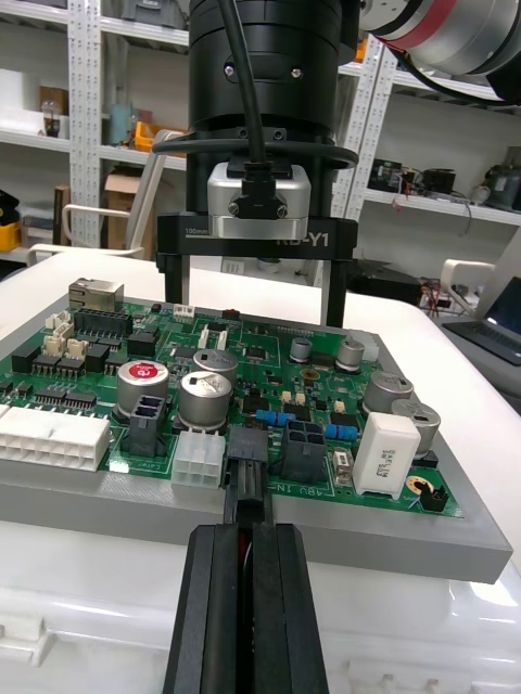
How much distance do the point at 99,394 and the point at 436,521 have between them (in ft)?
0.421

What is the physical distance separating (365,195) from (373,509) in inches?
96.87

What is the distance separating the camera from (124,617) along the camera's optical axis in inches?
5.54

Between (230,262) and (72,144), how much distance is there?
3.478 ft

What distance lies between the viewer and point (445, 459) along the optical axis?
157 millimetres

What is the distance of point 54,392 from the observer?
16.2 cm

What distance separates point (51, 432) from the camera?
12.8 centimetres

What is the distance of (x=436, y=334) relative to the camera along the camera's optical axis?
75.3 cm

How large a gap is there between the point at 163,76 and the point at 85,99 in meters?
0.538

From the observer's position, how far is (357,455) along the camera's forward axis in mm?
138

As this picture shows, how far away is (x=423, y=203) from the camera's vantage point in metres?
2.413

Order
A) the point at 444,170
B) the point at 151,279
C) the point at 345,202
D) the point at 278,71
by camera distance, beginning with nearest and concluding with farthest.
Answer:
the point at 278,71 < the point at 151,279 < the point at 345,202 < the point at 444,170

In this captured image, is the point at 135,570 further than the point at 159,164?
No

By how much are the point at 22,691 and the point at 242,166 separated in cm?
23.3

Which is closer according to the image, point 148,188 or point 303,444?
point 303,444

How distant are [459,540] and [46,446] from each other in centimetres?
12.4

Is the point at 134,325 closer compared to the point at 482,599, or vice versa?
the point at 482,599

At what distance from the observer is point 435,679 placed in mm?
142

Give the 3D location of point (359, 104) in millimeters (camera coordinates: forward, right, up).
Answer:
(2109, 514, 1205)

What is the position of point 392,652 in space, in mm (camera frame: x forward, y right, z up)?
(142, 46, -104)

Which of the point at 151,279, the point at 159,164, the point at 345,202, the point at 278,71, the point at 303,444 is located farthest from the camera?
the point at 345,202

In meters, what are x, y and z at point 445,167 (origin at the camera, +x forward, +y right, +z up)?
(2.723, 1.216, 1.150)

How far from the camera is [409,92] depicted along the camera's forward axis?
2454mm
